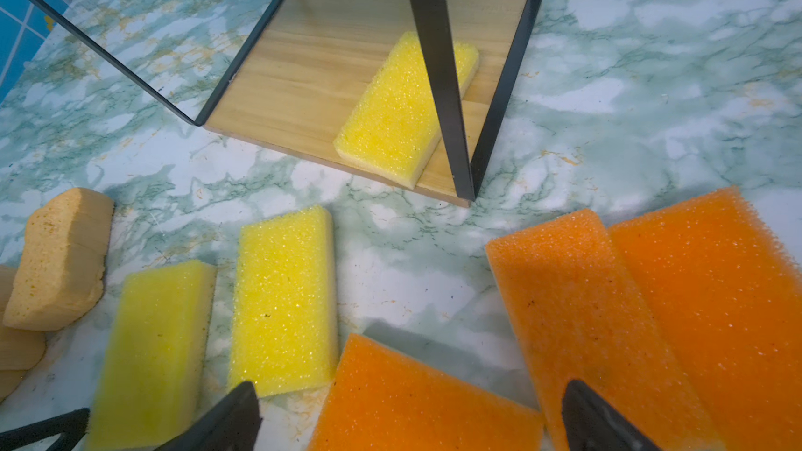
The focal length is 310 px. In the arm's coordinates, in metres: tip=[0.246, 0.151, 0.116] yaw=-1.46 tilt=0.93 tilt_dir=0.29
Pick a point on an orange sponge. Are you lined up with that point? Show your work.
Orange sponge: pixel (421, 421)
Where the gripper would land if lowered vertically: (444, 387)
Error right in the image ≈ -0.014 m
Error up in the image ≈ -0.016 m
Image right, in the arm's axes = (cos(yaw), sin(yaw)) = (cos(-1.46), sin(-1.46)) = (0.111, -0.994)
Image up, in the arm's axes = (-sin(yaw), cos(yaw)) = (0.994, 0.111)
Move = error right × image right + error up × image up = -0.014 × (0.111, -0.994) + (-0.016) × (0.994, 0.111) = (-0.017, 0.012) m
New position = tip + move = (0.246, 0.151) + (-0.017, 0.012) = (0.229, 0.163) m
Distance to move = √((-0.017)² + 0.012²) = 0.021 m
Lined up (within 0.02 m)? 0.021 ≥ 0.02, so no
